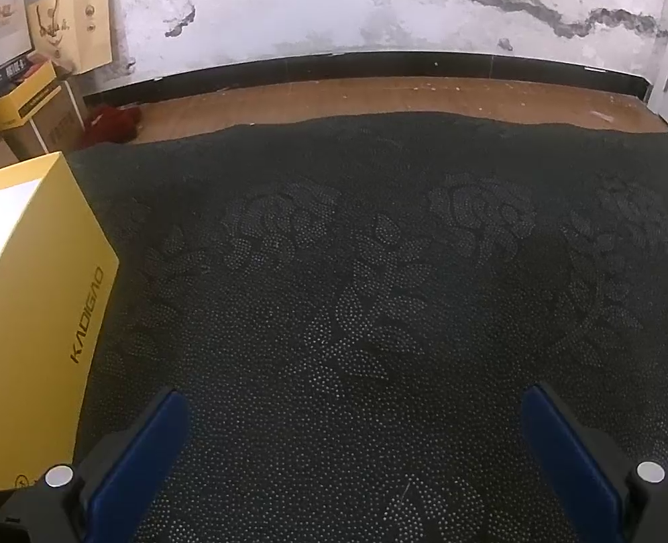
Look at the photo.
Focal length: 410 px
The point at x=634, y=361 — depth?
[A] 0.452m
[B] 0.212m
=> B
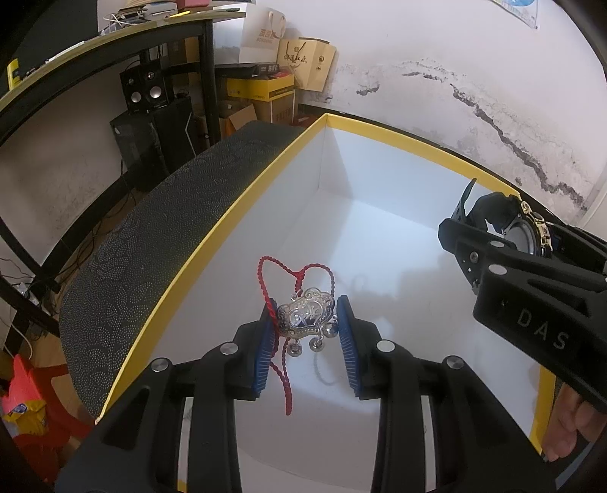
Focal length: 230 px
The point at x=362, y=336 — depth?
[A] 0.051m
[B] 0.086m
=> B
